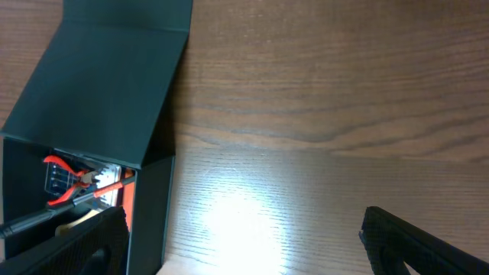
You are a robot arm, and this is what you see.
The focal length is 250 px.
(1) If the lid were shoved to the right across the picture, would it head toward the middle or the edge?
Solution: The middle
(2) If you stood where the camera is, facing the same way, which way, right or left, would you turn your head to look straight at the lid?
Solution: Left
